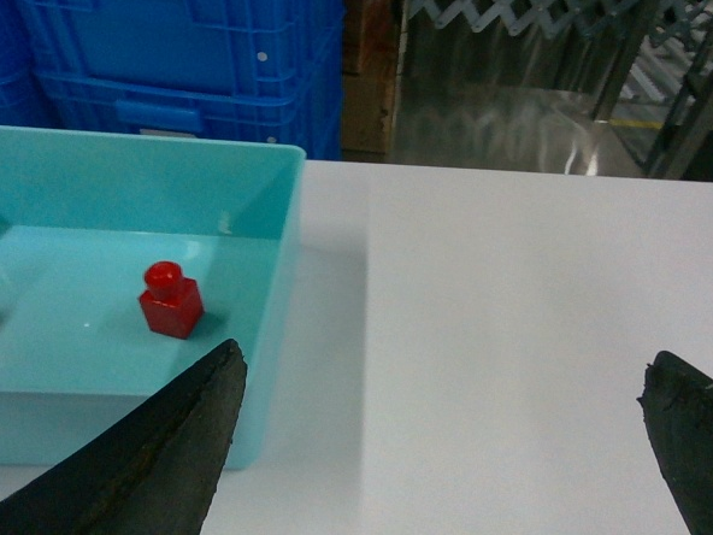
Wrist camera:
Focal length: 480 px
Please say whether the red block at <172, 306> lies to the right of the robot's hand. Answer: No.
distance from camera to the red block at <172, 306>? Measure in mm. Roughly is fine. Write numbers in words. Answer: Three hundred forty-six millimetres.
